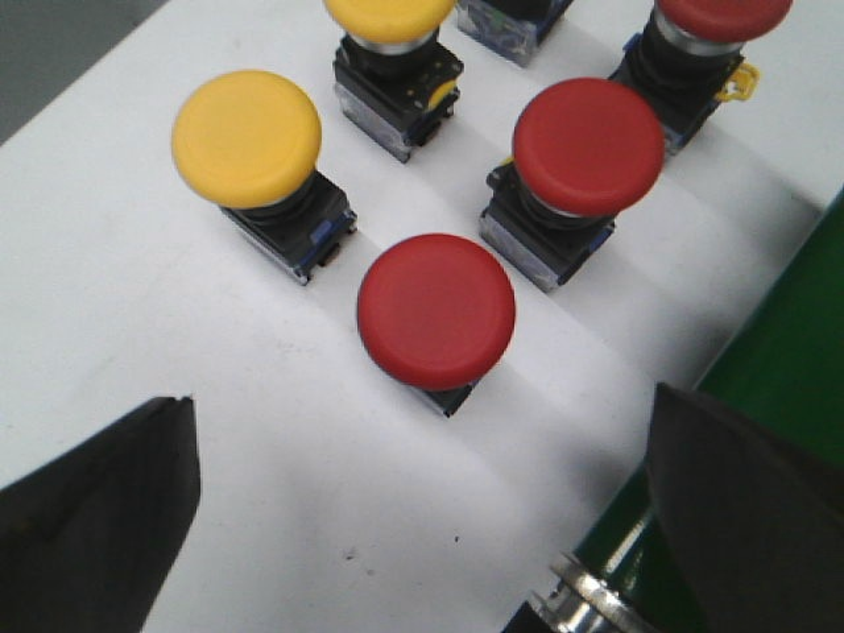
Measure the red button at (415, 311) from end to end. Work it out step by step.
Actual size ~ 3.7 cm
Endpoints: (358, 311), (514, 311)
Apparent size = 514 - 358 = 156 px
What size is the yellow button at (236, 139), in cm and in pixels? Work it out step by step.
Actual size ~ 3.7 cm
Endpoints: (172, 139), (319, 139)
Apparent size = 319 - 172 = 147 px
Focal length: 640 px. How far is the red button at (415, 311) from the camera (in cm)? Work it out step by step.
Depth = focal length * actual size / apparent size = 640 * 3.7 / 156 = 15.2 cm
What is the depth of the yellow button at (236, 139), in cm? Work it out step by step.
Depth = focal length * actual size / apparent size = 640 * 3.7 / 147 = 16.1 cm
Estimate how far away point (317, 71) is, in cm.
25.6
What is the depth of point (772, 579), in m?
0.074
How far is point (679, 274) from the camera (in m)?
0.232
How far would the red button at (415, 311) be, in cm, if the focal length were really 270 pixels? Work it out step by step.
Depth = focal length * actual size / apparent size = 270 * 3.7 / 156 = 6.4 cm
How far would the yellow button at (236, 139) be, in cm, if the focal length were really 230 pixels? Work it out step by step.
Depth = focal length * actual size / apparent size = 230 * 3.7 / 147 = 5.8 cm
